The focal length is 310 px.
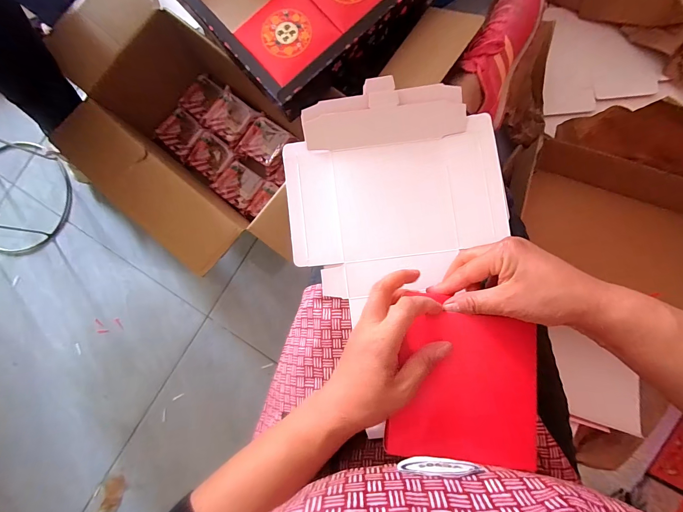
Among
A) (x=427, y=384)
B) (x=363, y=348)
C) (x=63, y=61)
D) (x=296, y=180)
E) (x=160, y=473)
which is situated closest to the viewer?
(x=363, y=348)

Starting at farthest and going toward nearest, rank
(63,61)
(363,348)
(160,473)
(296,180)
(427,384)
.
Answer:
(160,473)
(63,61)
(296,180)
(427,384)
(363,348)

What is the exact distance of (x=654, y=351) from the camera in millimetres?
217

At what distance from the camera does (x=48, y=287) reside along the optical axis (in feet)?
2.483

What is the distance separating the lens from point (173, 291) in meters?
0.730

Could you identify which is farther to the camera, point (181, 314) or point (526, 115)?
point (181, 314)

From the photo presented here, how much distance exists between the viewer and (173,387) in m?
0.718

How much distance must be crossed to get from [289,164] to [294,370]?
236mm

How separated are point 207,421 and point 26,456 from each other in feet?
1.597

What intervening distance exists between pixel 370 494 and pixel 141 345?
747mm

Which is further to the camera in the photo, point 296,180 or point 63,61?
point 63,61

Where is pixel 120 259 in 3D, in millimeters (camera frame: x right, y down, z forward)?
(-539, 9, 762)

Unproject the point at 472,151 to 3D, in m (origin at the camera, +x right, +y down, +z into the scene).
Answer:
(0.147, -0.117, 0.349)

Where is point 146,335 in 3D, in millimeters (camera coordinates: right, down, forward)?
(-458, 186, 735)

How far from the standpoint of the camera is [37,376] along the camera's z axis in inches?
31.20

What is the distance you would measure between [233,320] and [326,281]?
46.8 cm

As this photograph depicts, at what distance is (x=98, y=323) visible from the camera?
755mm

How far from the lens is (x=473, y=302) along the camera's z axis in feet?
0.888

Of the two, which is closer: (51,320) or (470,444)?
(470,444)

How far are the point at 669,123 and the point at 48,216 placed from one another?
1.317 meters

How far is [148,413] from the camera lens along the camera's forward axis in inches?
28.26

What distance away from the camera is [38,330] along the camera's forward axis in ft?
2.557

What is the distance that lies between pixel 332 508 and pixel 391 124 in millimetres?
341
